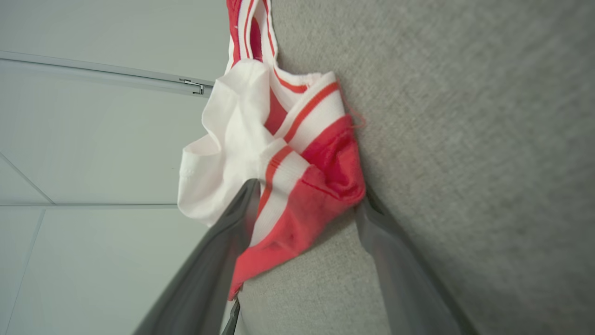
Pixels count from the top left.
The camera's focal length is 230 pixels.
In this photo, does the spot at [251, 163] lie less than 0.05 meters from the point the shot was taken from? -> nope
Estimate how far from the lens the spot at [153, 243] is. -> 1.084 meters
How long would a straight line from the spot at [153, 243] to the spot at [369, 304] be? -> 1.263 meters
How far is the spot at [528, 122] from the spot at [198, 147]? -> 0.161 meters
Which is the more distant of the spot at [528, 122] and the spot at [148, 233]? -> the spot at [148, 233]
Now determine: the spot at [198, 147] or the spot at [327, 64], which is farther from the camera? -> the spot at [198, 147]
Depth to the spot at [369, 304], please. -> 0.098 meters
